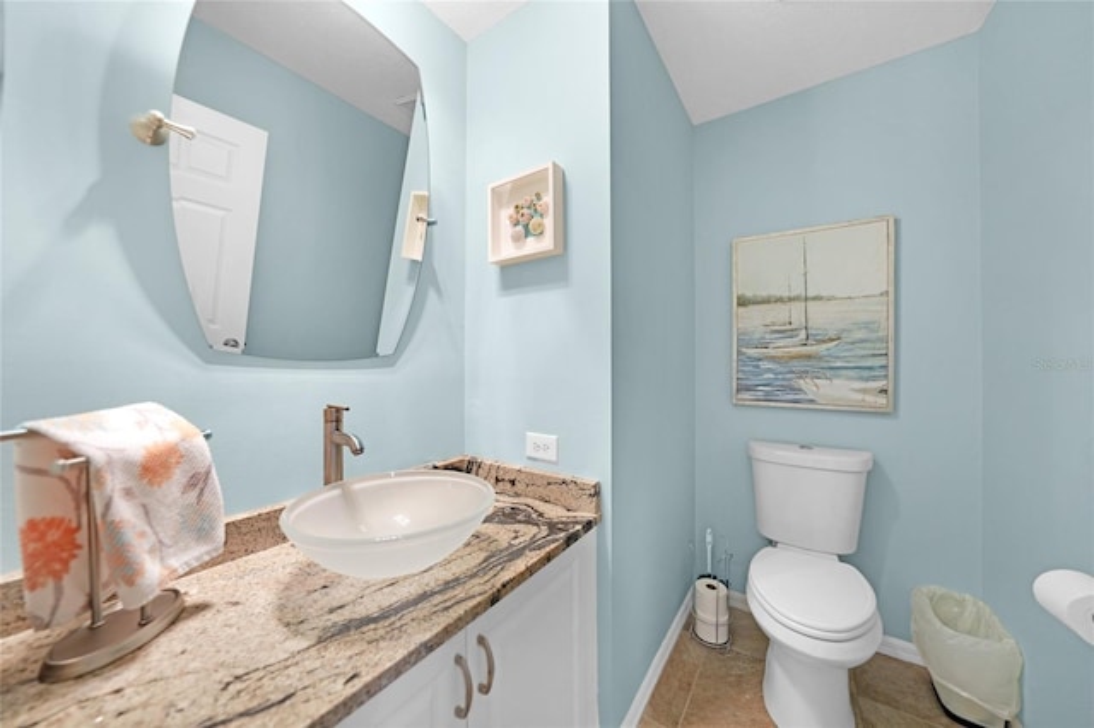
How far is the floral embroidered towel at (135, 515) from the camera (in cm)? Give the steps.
Endpoints: (128, 404), (128, 608)
Real size ~ 29.3 cm
Size in the image = 608 - 404 = 204 px
Focal length ~ 400 px
Distance from the camera = focal length * real size / size in the image = 400 * 29.3 / 204 = 57.5 cm
